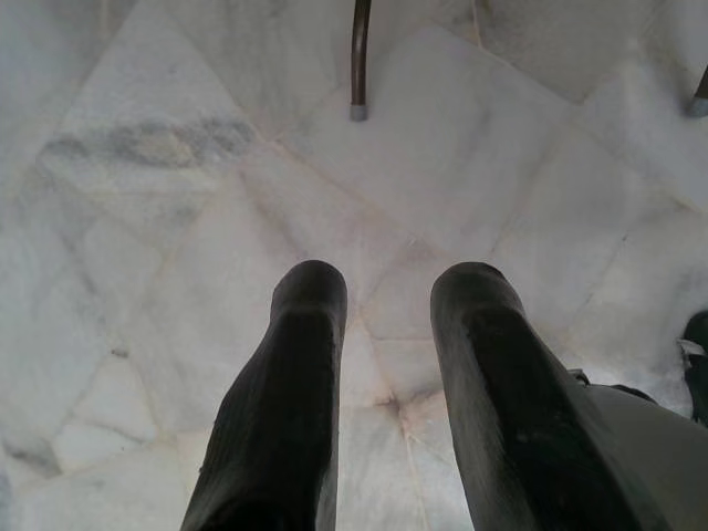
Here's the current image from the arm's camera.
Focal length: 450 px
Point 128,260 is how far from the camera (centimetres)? 72.0 centimetres
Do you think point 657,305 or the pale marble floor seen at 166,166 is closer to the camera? Point 657,305
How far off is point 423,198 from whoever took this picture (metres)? 0.631 metres
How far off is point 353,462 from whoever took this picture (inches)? 25.3 inches
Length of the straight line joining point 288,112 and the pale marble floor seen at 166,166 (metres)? 0.210 metres
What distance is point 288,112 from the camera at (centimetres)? 67.0 centimetres
